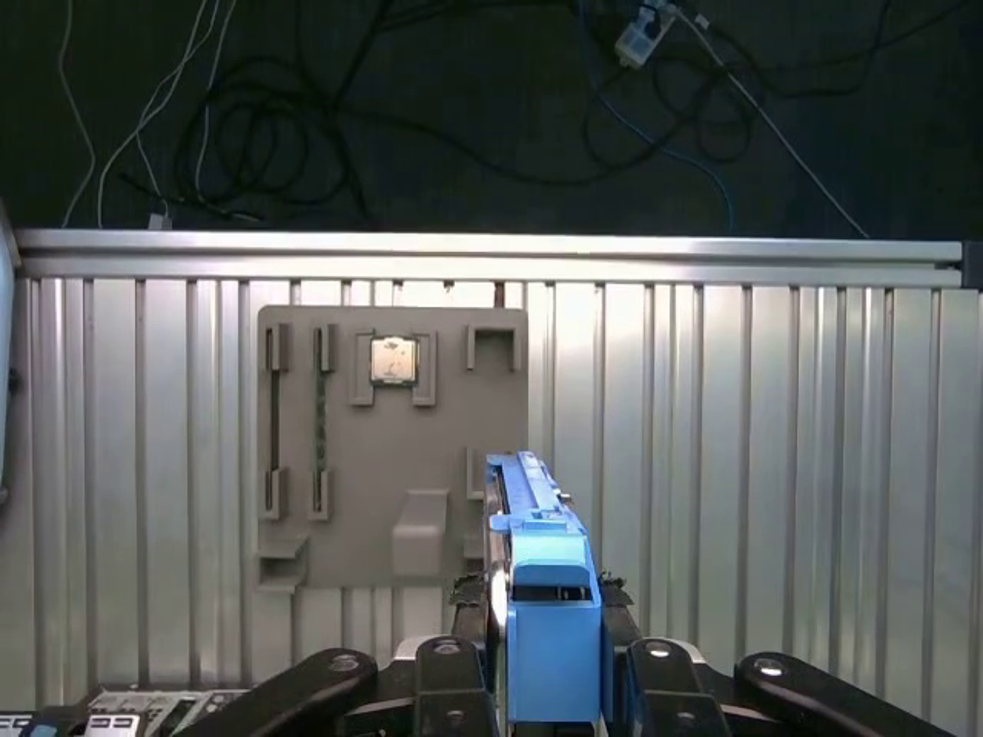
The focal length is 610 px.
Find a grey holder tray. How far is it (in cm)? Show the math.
Pixel: (387, 403)
Opposite edges: (392, 307), (392, 584)
Span in the image = 584 - 307 = 277 px
Physical span: about 21.3 cm
Depth = focal length * physical span / span in the image = 610 * 21.3 / 277 = 46.9 cm
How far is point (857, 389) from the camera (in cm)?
48.8
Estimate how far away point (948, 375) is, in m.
0.491
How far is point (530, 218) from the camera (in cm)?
129.2
